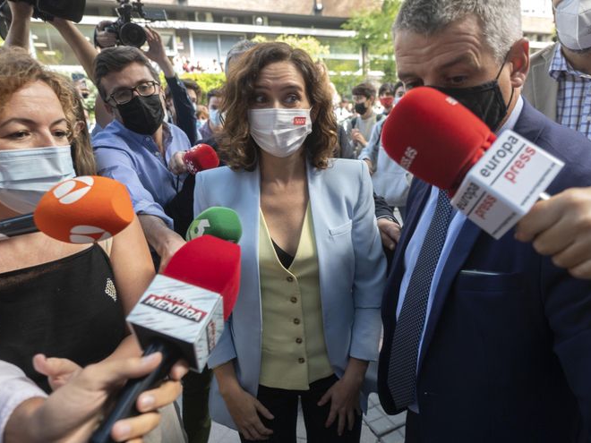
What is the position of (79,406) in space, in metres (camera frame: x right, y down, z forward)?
(-0.44, 0.37, 0.80)

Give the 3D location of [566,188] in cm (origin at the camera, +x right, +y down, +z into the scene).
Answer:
(72, -9, 105)

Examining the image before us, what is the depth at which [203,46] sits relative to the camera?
4213 cm

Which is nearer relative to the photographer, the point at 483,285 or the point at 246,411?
the point at 483,285

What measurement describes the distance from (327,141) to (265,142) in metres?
0.33

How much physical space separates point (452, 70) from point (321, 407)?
156 cm

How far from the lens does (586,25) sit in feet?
9.60

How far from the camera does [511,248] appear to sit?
1123 millimetres

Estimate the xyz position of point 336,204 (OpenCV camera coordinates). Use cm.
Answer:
(19, -8, 187)

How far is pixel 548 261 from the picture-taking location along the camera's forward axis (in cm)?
104

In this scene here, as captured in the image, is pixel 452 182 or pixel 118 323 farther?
pixel 118 323

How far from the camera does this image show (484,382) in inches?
48.5

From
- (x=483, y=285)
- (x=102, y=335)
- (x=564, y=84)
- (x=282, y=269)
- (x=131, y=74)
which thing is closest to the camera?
(x=483, y=285)

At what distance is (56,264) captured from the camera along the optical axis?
135 centimetres

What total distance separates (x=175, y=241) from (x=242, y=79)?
0.81 m

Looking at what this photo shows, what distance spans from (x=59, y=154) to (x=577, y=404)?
1.97 meters

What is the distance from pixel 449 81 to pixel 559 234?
30.3 inches

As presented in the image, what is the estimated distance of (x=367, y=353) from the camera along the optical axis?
1791 millimetres

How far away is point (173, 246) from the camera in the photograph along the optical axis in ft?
5.38

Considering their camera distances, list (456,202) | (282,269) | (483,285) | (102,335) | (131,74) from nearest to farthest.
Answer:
(456,202), (483,285), (102,335), (282,269), (131,74)

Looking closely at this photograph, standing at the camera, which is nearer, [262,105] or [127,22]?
[262,105]

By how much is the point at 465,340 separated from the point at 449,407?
0.26m

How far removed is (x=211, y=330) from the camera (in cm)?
88
